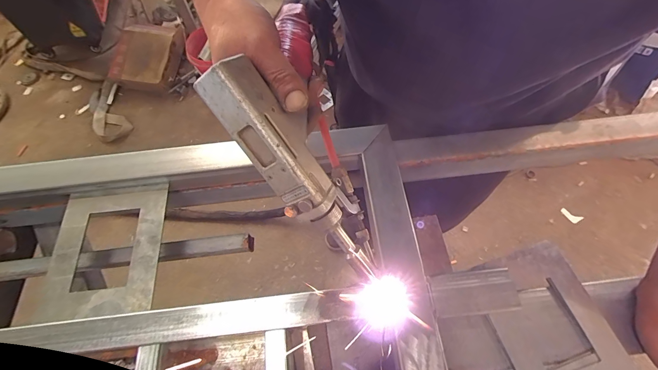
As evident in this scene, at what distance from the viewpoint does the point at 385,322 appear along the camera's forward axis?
282mm

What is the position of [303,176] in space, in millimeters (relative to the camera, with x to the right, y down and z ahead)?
(-19, -7, 230)

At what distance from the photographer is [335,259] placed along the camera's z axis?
123.3 centimetres

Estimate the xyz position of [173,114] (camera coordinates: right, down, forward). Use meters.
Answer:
(-0.853, -0.388, 1.670)

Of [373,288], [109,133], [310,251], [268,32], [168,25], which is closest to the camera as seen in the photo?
[268,32]

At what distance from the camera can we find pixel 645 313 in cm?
32.9

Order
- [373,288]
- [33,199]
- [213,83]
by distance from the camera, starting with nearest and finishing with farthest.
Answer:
[213,83] < [373,288] < [33,199]

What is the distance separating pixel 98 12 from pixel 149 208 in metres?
2.20

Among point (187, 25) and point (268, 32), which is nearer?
point (268, 32)

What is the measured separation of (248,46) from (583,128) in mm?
453

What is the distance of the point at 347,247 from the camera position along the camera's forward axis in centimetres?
26.5

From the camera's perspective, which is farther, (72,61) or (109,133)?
(72,61)

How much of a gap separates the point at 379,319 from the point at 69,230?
0.36m

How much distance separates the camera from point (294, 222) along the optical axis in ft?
4.34

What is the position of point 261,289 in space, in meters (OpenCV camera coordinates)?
(-0.262, 0.403, 1.180)

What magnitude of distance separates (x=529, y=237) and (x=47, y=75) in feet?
8.66

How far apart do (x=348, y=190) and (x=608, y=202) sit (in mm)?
1591

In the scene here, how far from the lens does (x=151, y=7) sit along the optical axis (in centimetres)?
203.9

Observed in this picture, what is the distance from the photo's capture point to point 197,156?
0.37 metres

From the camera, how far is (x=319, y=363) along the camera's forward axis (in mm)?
334

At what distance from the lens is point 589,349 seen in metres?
0.33

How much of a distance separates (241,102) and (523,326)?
0.38m

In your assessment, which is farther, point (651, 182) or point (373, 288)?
point (651, 182)
